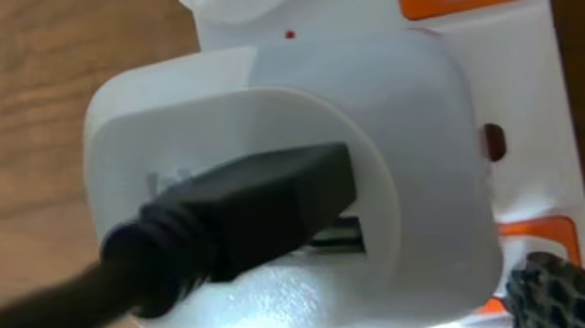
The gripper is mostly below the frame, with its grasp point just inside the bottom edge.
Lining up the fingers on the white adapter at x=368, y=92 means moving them 0.02 meters right and 0.04 meters up.
